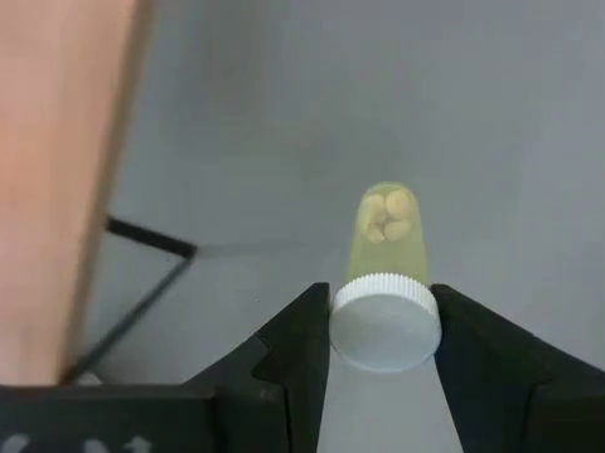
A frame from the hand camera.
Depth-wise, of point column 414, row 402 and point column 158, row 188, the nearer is point column 158, row 188.
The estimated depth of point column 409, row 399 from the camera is 32.7 cm.
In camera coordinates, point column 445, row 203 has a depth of 27.2 cm.
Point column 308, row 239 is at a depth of 28.8 cm.
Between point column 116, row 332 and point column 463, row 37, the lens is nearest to point column 463, row 37.
